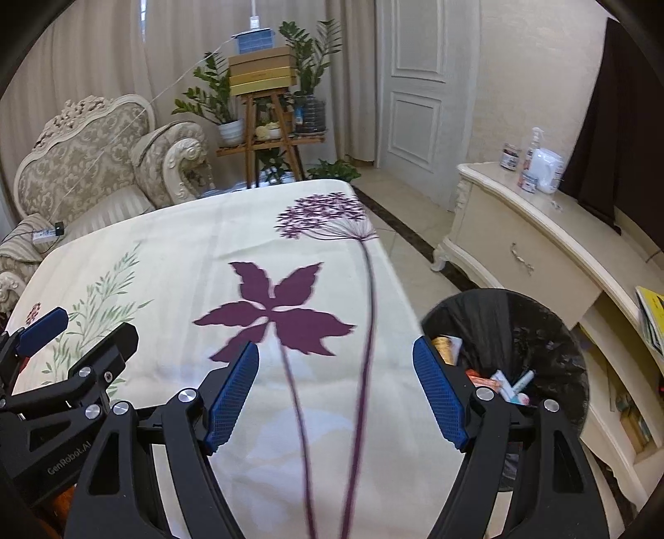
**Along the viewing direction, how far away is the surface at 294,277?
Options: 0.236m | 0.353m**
0.236m

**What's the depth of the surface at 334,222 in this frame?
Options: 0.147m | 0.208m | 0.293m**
0.293m

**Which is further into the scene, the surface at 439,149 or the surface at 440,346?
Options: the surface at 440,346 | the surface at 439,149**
the surface at 439,149

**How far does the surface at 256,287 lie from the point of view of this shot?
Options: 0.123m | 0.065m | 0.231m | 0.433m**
0.231m

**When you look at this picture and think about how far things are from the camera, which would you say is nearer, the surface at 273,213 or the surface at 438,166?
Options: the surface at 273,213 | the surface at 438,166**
the surface at 273,213

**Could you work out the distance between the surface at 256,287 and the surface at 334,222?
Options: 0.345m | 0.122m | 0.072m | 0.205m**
0.122m

